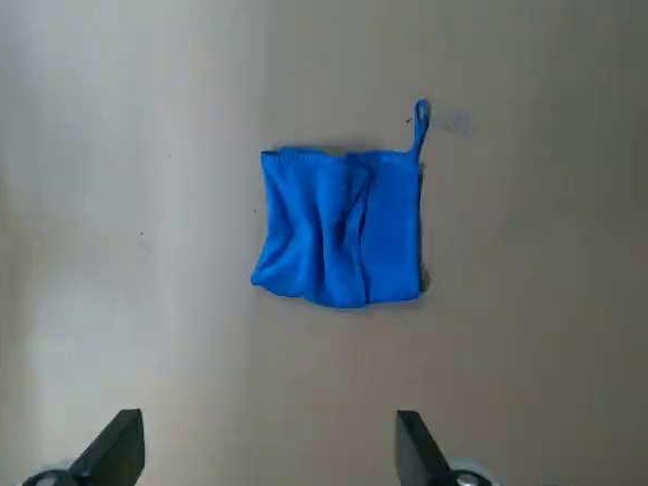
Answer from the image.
Operator: What would it take, sideways and vertically, for the arm to point at the blue cloth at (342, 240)?
Robot: Right: 5.1 cm / up: 4.9 cm.
Operator: How far in front of the tool tip does the blue cloth sit along the gripper's pointing direction, ignoring sideways offset?
Robot: 25.6 cm.
